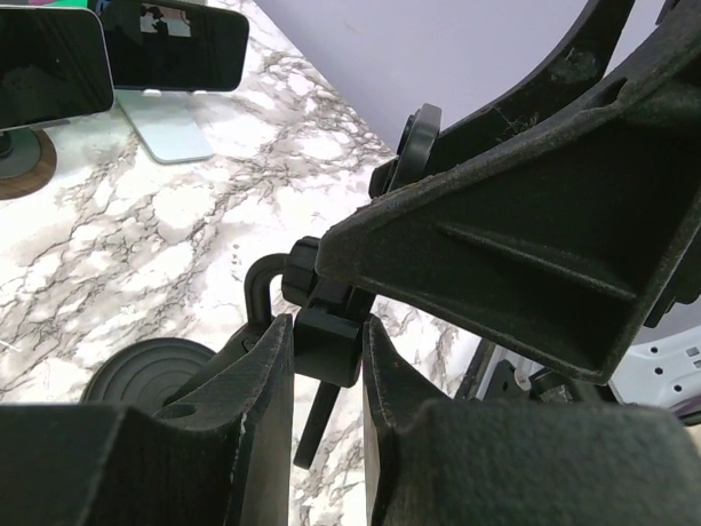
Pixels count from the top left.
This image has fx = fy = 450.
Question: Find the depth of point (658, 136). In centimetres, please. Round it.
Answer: I'd estimate 9 centimetres.

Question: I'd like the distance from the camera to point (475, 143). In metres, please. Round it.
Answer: Looks like 0.18 metres.

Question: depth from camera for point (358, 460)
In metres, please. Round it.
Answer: The depth is 0.38 metres.

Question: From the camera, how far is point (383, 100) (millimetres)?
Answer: 717 millimetres from the camera.

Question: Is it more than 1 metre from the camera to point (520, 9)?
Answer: No

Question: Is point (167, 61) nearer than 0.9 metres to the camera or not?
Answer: Yes

